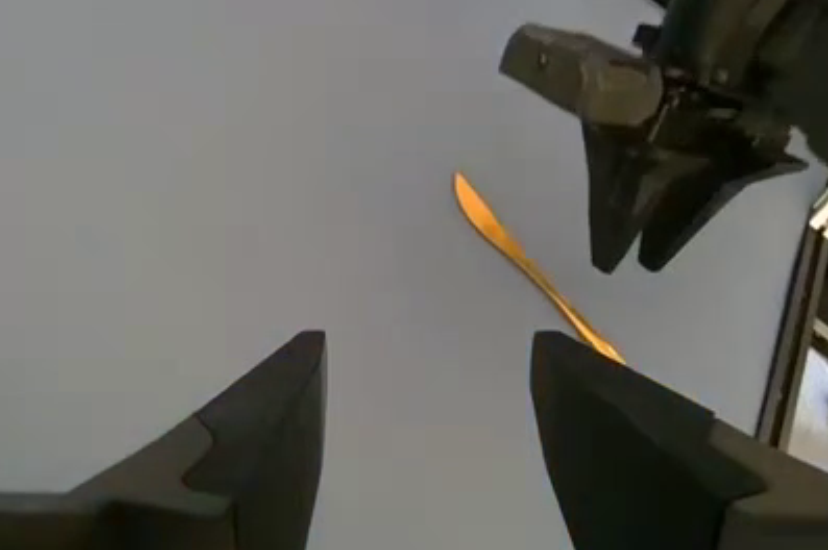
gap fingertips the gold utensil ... 27.2 centimeters
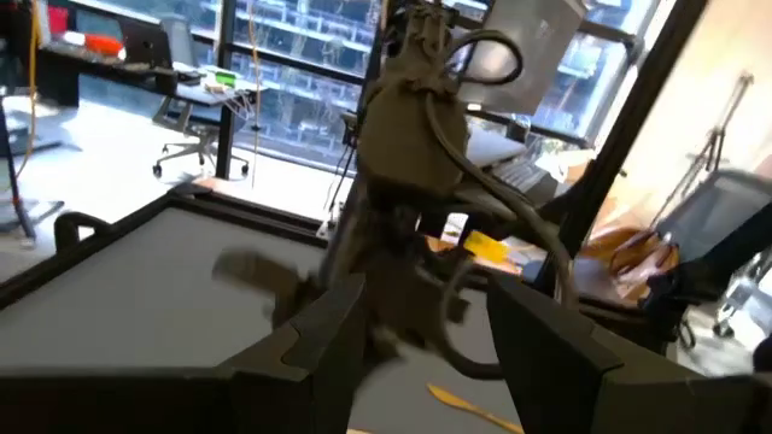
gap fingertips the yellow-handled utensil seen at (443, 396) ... 43.2 centimeters
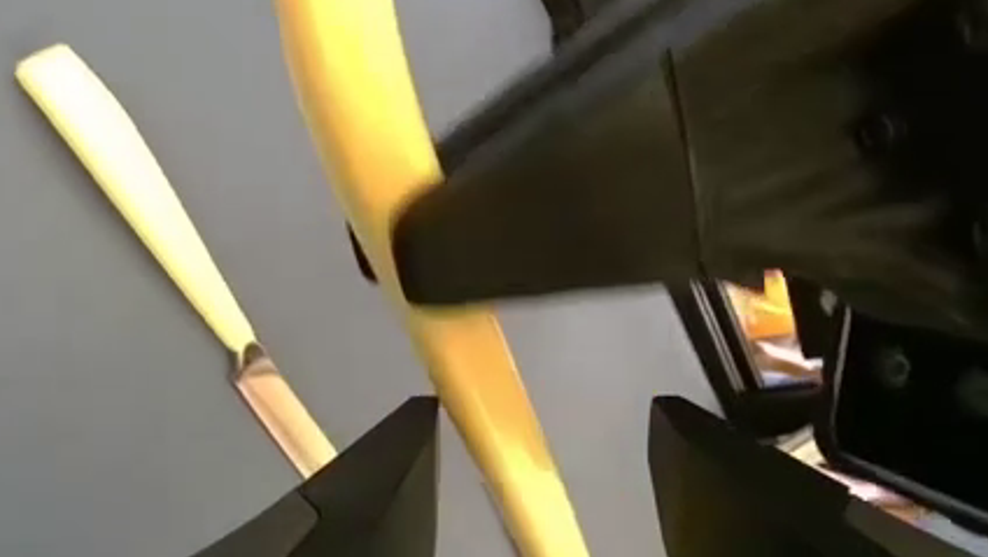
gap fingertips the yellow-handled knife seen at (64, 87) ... 19.6 centimeters
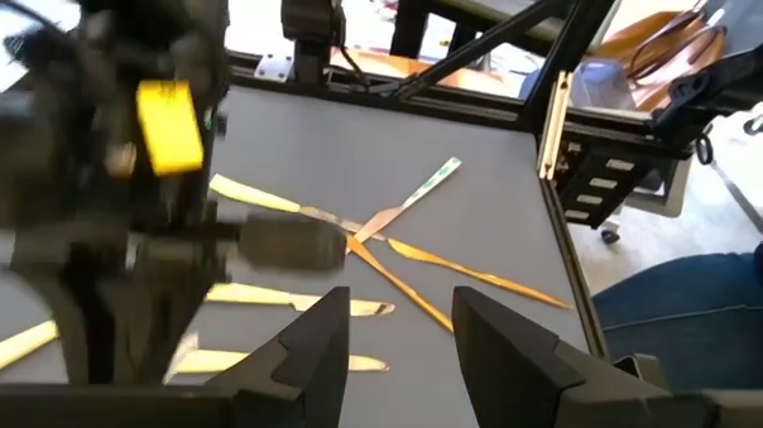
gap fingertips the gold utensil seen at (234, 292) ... 32.7 centimeters
